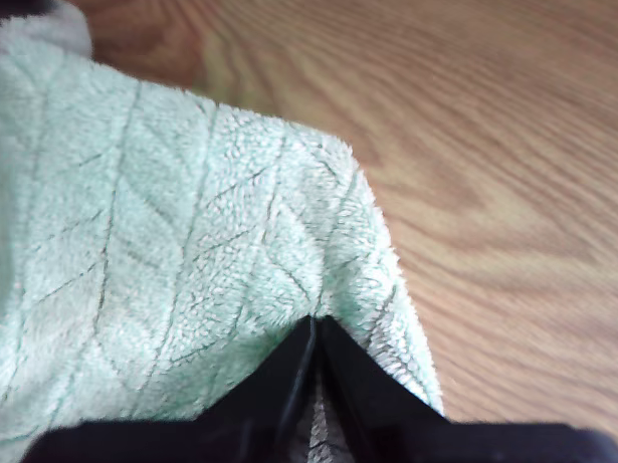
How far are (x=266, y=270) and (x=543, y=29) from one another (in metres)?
0.13

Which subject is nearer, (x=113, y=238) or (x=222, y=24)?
(x=113, y=238)

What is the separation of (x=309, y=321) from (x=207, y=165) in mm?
51

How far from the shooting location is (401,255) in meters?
0.14

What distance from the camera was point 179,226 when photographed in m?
0.12

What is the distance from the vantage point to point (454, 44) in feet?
0.54

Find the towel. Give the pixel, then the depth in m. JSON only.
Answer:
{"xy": [164, 223], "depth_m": 0.125}

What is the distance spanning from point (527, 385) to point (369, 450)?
74 mm

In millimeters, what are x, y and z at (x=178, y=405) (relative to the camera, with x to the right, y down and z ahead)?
(-34, 45, 118)

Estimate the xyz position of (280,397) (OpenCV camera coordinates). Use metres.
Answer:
(-0.005, 0.031, 0.085)

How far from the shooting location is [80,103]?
122 millimetres

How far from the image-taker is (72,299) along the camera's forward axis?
0.12 meters

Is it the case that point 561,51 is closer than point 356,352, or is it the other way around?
point 356,352

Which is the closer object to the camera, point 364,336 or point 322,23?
point 364,336

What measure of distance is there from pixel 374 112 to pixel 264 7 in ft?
0.21

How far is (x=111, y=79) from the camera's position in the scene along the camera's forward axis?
125mm

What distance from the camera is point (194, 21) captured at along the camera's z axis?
18.3 cm

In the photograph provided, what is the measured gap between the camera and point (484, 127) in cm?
15.2
